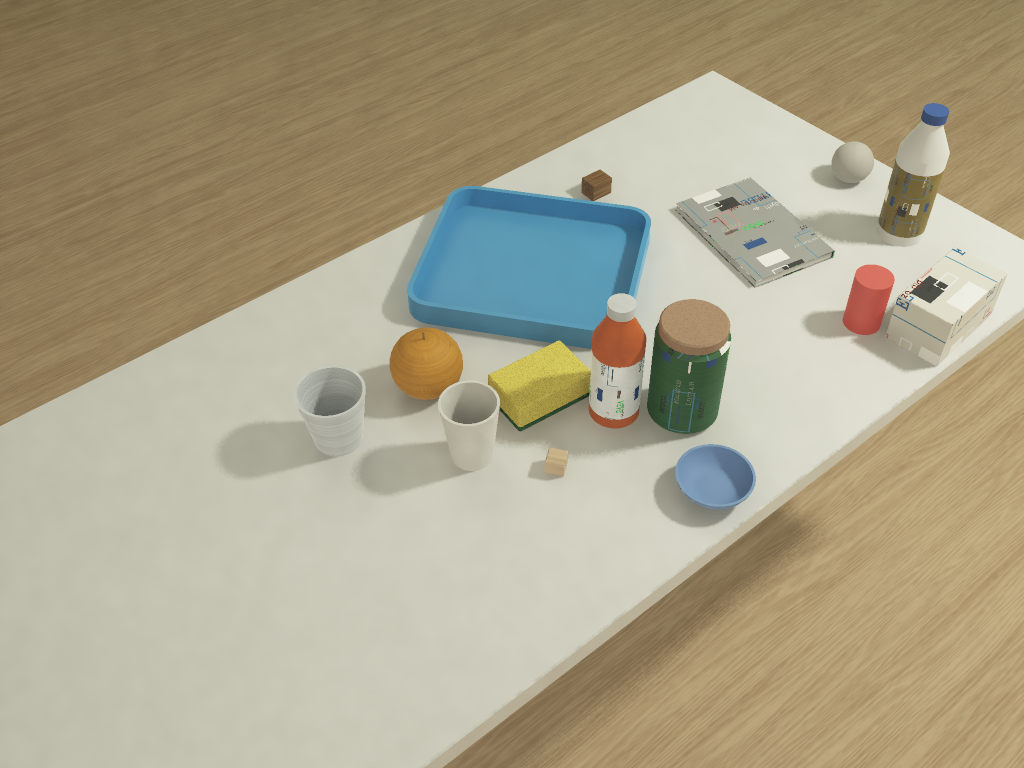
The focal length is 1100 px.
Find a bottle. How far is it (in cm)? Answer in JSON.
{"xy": [915, 179], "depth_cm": 136.9}
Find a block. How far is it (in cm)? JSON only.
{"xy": [596, 185], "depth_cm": 150.5}
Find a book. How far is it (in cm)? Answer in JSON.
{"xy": [754, 232], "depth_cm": 145.1}
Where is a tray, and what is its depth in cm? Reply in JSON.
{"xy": [527, 264], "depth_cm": 142.7}
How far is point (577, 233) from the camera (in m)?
1.47
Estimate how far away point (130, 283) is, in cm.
233.9
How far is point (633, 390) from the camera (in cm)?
119.7
